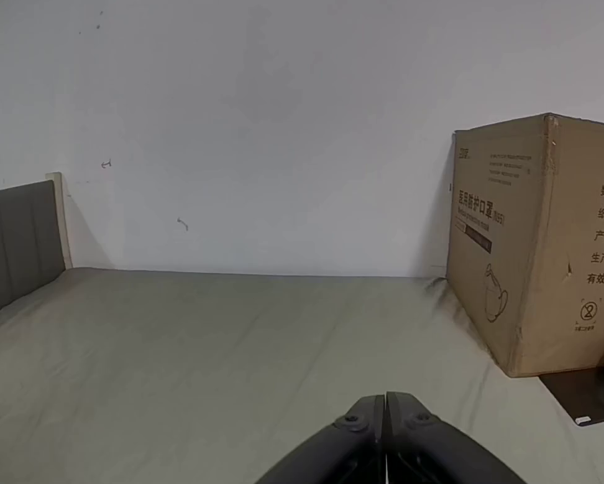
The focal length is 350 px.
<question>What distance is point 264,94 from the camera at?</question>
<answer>About 1087 mm</answer>
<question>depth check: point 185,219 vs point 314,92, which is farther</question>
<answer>Point 185,219</answer>
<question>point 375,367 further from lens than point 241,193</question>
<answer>Nope</answer>
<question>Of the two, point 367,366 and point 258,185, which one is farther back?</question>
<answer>Point 258,185</answer>
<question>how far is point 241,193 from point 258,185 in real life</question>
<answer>About 66 mm</answer>
